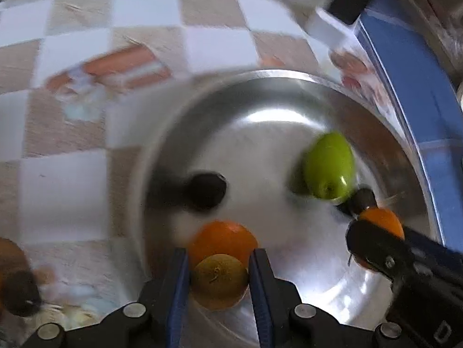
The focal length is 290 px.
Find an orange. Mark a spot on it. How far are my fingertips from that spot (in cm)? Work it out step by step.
Where the fingertips would meet: pixel (215, 255), depth ≈ 13.1 cm
Orange: pixel (232, 238), depth ≈ 15.5 cm
Ahead = object depth - fingertip depth = 15.5 - 13.1 = 2.4 cm
Right of the fingertips ≈ 1.0 cm
Down from the fingertips ≈ -0.3 cm
Straight-line distance = √(ahead² + right² + down²) = √(2.4² + 1.0² + (-0.3)²) = 2.6 cm
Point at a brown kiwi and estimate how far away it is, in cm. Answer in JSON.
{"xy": [219, 279], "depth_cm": 11.9}
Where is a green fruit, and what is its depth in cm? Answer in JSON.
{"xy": [328, 162], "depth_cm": 18.5}
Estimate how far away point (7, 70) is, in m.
0.19
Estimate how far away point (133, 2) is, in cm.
24.0
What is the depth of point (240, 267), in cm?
12.2
